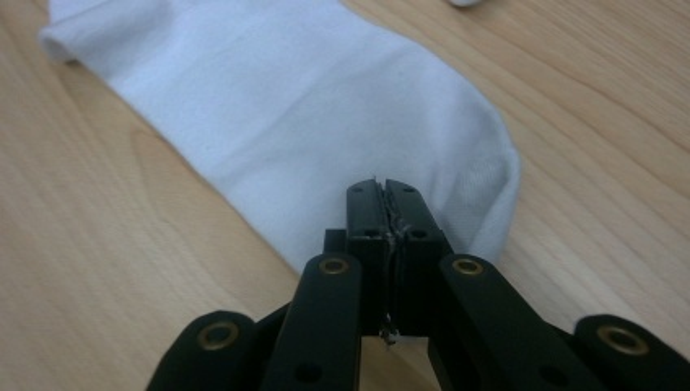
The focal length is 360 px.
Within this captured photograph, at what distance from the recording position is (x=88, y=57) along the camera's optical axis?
0.424 feet

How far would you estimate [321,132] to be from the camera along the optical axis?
103mm

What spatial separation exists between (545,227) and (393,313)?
0.066 metres

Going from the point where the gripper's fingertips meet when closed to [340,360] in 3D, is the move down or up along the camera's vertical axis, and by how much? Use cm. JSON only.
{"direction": "down", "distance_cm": 1.7}

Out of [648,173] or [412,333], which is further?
[648,173]

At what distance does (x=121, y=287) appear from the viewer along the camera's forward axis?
110 mm

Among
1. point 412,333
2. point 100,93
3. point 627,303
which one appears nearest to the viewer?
point 412,333

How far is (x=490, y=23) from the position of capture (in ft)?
0.441

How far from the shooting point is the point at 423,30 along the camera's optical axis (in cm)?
13.4

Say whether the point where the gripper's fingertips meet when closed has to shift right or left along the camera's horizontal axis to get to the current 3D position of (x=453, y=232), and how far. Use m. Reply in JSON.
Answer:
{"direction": "right", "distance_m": 0.020}

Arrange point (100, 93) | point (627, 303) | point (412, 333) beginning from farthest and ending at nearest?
point (100, 93)
point (627, 303)
point (412, 333)

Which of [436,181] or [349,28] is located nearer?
[436,181]

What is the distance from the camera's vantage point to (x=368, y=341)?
0.099 meters

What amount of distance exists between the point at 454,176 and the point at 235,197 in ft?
0.228

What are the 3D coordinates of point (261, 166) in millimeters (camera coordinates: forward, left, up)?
(101, 24, 8)

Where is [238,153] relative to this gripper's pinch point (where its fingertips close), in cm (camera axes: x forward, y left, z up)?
(0.4, 4.4, 2.0)

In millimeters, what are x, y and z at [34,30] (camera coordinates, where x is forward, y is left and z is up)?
(136, 120, 64)

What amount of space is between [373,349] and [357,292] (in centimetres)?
4.7

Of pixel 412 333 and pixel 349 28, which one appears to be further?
pixel 349 28

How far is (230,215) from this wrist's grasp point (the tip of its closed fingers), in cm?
4.6

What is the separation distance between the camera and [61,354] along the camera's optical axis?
0.344 ft

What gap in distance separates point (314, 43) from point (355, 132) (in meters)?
0.048

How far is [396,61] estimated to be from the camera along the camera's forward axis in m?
0.108

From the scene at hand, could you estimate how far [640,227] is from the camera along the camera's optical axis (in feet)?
0.373

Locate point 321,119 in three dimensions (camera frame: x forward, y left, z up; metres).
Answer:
(0.104, 0.007, 0.022)

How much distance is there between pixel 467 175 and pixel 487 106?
24 millimetres
